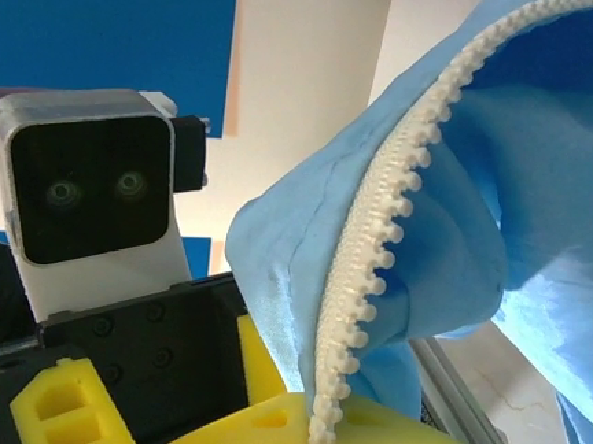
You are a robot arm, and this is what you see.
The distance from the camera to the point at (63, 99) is 147 mm.
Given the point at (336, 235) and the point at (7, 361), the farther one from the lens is the point at (7, 361).
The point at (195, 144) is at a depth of 168 mm.
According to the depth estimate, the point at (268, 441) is 73 mm from the camera.
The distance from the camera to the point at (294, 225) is 84 mm.
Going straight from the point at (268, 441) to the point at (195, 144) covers 112 mm.
